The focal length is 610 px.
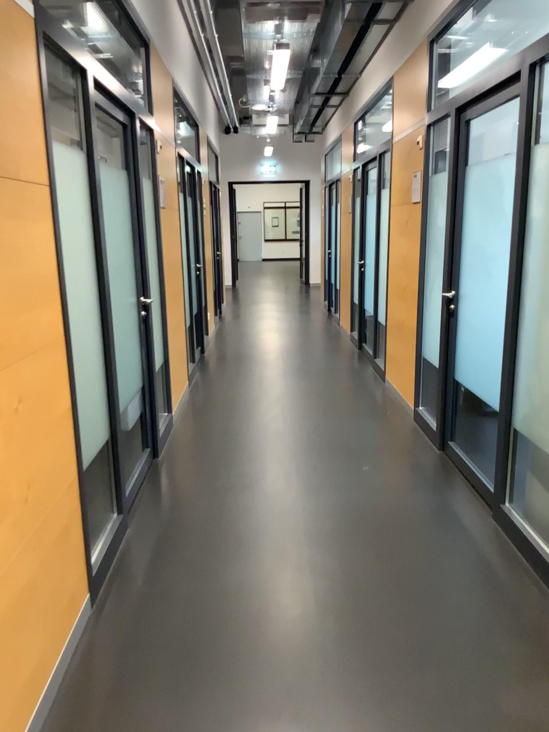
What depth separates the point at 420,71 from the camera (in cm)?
402

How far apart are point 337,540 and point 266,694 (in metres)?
1.00

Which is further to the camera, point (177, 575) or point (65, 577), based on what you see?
point (177, 575)

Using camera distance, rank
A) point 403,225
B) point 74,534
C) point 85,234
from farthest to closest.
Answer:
1. point 403,225
2. point 85,234
3. point 74,534

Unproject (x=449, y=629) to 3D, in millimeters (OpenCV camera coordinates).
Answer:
(628, 961, 2195)

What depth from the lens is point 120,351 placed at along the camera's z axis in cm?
308

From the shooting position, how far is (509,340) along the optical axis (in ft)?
8.63

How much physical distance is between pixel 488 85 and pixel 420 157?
4.18 feet

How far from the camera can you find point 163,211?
4.12 m

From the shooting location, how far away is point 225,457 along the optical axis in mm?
3861

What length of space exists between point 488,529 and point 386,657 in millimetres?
1077

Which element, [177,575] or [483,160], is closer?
[177,575]

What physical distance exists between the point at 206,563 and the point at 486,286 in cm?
191

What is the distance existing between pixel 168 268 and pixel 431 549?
2.62 m

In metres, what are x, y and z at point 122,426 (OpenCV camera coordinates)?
(-0.75, 0.31, 2.99)

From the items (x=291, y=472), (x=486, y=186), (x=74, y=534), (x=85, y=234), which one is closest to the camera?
(x=74, y=534)

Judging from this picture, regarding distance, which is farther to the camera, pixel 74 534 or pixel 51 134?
pixel 74 534

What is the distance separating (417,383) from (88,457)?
2673mm

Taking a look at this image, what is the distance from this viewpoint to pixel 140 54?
381 cm

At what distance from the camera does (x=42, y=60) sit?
193 cm

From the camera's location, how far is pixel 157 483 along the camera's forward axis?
11.5 feet

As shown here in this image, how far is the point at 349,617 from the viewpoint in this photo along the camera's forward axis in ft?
7.43

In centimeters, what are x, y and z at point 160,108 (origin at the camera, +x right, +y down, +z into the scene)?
(-79, -175, 414)
